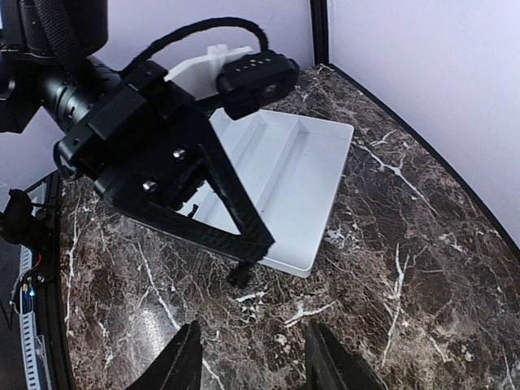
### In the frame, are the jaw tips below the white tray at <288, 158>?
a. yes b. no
a.

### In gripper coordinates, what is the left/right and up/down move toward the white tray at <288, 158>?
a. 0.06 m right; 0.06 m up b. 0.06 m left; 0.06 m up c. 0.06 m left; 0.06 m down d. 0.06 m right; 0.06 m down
d.

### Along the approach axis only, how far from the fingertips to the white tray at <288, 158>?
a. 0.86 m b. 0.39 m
b.

